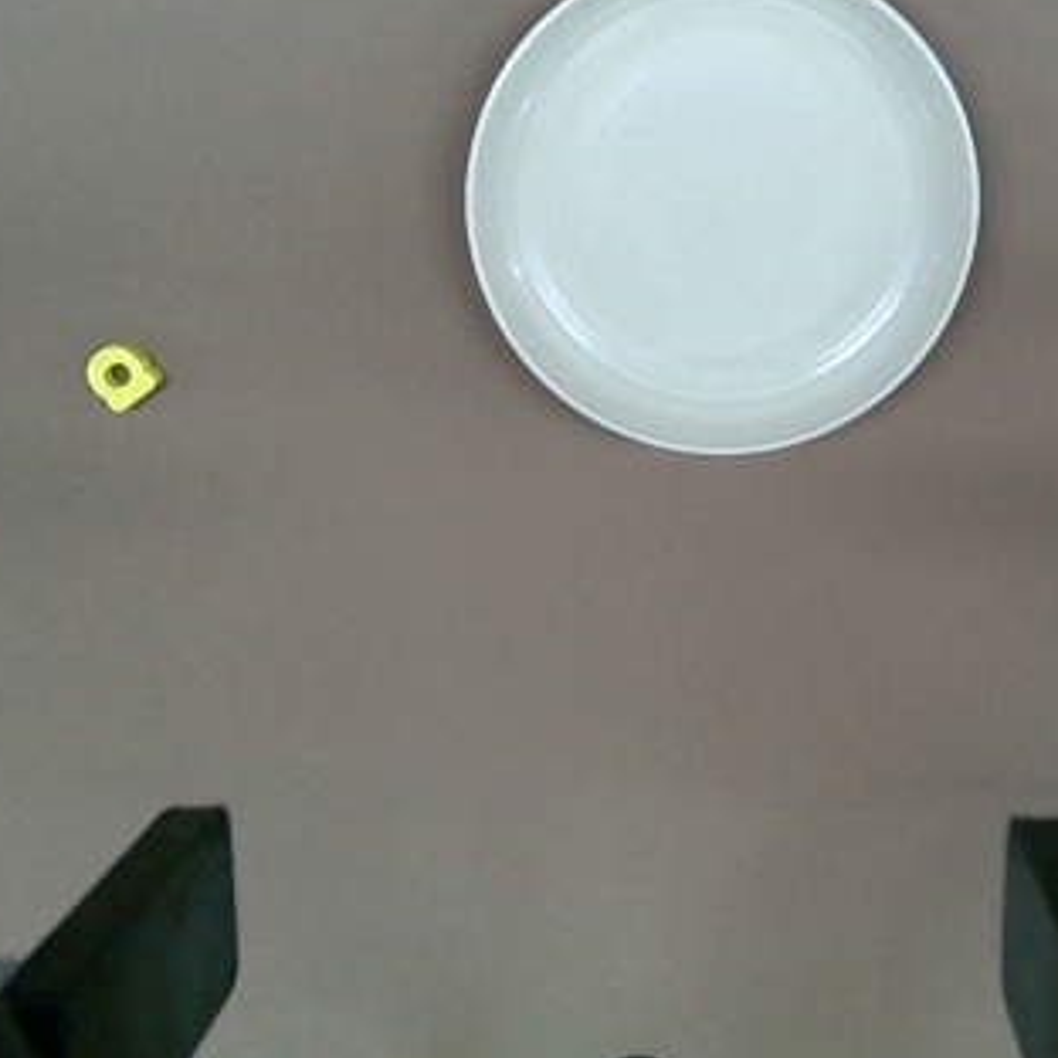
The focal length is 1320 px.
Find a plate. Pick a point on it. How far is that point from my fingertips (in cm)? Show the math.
Where the fingertips would meet: at (630, 845), depth ≈ 16.4 cm
Plate: at (720, 161), depth ≈ 52.1 cm
Forward = object depth - fingertip depth = 52.1 - 16.4 = 35.7 cm
Right of the fingertips ≈ 1.2 cm
Down from the fingertips ≈ -14.2 cm
Straight-line distance = sqrt(forward^2 + right^2 + down^2) = sqrt(35.7^2 + 1.2^2 + (-14.2)^2) = 38.4 cm
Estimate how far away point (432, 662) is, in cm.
59.0
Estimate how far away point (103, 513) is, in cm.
57.0
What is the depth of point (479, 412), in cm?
55.7
